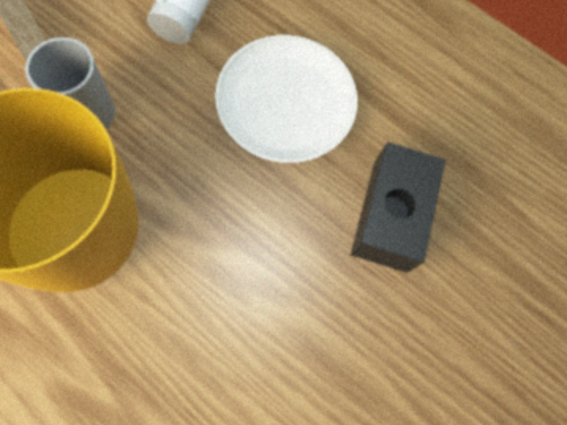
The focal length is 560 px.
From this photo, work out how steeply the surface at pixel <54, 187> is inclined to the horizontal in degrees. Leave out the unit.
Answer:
0
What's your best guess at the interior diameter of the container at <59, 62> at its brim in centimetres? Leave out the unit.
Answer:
5.0
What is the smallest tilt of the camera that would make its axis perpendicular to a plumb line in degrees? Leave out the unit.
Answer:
74
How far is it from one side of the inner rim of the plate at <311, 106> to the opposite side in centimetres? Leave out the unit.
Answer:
13.3
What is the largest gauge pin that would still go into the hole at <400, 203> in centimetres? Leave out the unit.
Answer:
2.7
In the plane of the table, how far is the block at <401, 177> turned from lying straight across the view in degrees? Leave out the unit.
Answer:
73
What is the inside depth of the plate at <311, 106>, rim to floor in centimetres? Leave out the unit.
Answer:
1.4
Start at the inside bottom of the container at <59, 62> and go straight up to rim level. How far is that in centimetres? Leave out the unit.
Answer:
8.4
